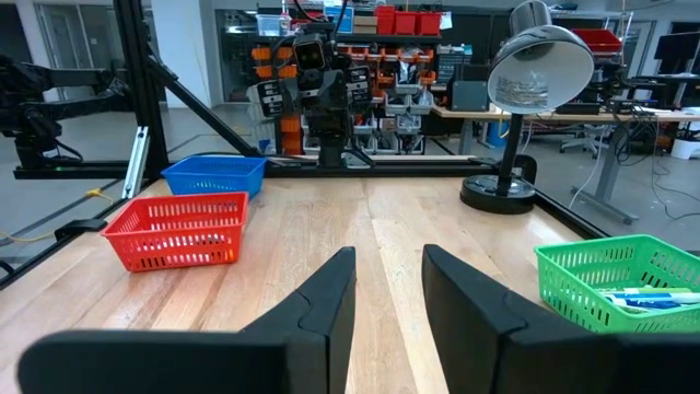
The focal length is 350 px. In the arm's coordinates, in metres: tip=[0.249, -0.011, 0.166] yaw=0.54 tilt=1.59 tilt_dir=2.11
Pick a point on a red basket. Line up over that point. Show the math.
Red basket: pixel (173, 231)
Spot straight below the gripper: below the image
Error right in the image ≈ -0.208 m
Error up in the image ≈ 0.259 m
Image right, in the arm's axes = (cos(yaw), sin(yaw)) = (cos(0.54), sin(0.54)) = (0.858, 0.514)
Image up, in the arm's axes = (-sin(yaw), cos(yaw)) = (-0.514, 0.858)
Move = error right × image right + error up × image up = -0.208 × (0.858, 0.514) + 0.259 × (-0.514, 0.858) = (-0.312, 0.115) m
Target = tip + move = (0.249, -0.011) + (-0.312, 0.115) = (-0.063, 0.104) m
Length of the move = √((-0.312)² + 0.115²) = 0.333 m
Already lined up (within 0.02 m)? 0.333 ≥ 0.02, so no
